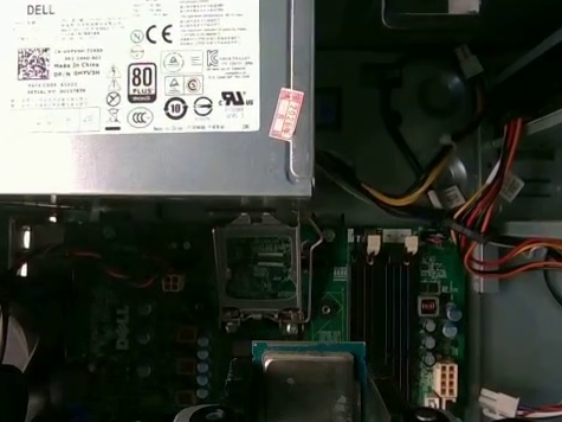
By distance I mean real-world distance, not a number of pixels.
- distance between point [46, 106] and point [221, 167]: 57 millimeters
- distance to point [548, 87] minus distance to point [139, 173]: 75 millimeters
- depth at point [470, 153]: 283 millimeters
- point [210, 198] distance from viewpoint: 144 millimeters
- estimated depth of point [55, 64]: 140 millimeters
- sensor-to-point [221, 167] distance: 137 millimeters
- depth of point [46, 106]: 140 millimeters
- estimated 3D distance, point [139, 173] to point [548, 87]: 187 millimeters
